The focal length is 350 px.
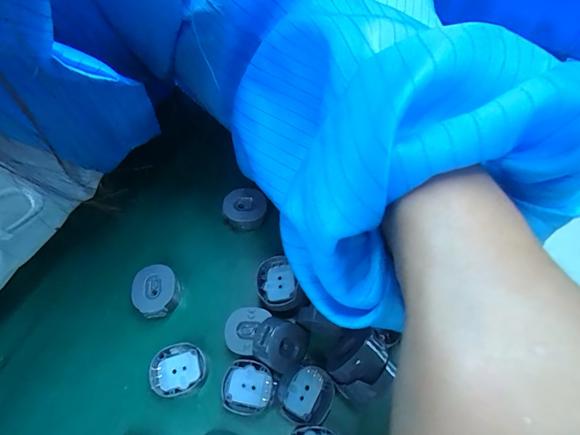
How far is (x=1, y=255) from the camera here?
6.78 inches

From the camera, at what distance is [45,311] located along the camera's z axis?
213 millimetres

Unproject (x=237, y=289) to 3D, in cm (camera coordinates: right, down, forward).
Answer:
(-3.3, 4.5, 21.8)

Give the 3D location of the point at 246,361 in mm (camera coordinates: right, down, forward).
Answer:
(-23, 76, 185)

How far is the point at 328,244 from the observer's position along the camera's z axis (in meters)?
0.086

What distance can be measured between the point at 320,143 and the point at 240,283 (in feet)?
0.473

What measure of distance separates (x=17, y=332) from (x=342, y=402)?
0.646 ft

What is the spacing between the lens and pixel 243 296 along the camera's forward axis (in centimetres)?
21.5

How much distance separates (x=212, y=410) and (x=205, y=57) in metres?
0.175

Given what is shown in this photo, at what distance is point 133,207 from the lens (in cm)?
22.8

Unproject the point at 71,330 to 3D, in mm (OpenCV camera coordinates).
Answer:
(-132, 68, 209)

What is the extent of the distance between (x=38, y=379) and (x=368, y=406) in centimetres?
18.6

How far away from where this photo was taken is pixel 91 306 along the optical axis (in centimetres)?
21.3

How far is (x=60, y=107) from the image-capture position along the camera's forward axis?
14.0 cm

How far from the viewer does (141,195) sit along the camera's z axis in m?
0.228

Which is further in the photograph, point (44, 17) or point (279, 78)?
point (279, 78)

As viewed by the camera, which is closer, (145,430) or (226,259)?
(145,430)

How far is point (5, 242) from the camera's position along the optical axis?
0.551ft

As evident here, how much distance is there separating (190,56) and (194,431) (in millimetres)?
186

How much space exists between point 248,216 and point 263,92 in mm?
91

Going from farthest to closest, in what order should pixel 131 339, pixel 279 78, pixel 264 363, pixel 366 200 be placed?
1. pixel 131 339
2. pixel 264 363
3. pixel 279 78
4. pixel 366 200

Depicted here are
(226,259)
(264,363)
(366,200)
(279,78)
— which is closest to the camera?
(366,200)

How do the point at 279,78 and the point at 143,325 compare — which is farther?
the point at 143,325
